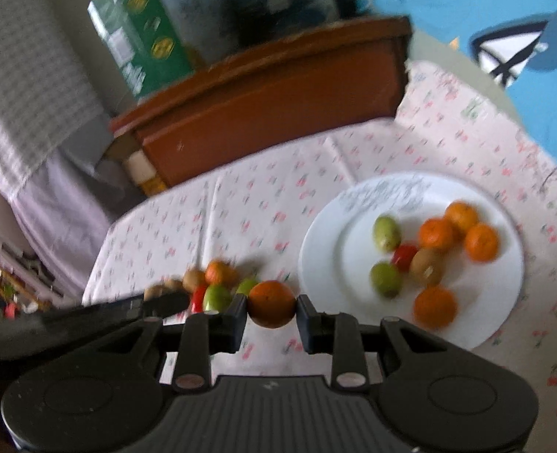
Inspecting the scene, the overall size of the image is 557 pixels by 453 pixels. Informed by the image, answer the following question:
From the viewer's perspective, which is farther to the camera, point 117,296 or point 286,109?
point 286,109

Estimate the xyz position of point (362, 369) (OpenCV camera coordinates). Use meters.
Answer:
(0.022, 0.036, 0.060)

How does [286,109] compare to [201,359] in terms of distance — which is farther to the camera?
[286,109]

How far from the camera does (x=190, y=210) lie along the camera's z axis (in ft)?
1.331

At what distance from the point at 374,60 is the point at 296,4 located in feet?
0.844

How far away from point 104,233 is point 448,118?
0.739 metres

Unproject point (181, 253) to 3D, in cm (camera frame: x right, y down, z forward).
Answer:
(-12.7, 3.5, 34.3)

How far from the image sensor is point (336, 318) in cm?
9.2

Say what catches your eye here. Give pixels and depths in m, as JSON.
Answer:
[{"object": "white plate", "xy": [321, 254], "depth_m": 0.253}, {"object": "kiwi", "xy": [426, 266], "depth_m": 0.186}]

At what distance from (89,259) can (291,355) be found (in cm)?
65.5

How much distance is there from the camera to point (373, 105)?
1.279 ft

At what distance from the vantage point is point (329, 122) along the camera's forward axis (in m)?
0.413

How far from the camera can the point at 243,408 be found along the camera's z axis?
0.046 metres

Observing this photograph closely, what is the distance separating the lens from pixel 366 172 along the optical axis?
331 mm

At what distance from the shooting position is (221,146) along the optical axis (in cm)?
43.4

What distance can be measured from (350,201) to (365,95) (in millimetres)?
208

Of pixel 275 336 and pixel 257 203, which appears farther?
pixel 257 203

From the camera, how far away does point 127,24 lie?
267 mm
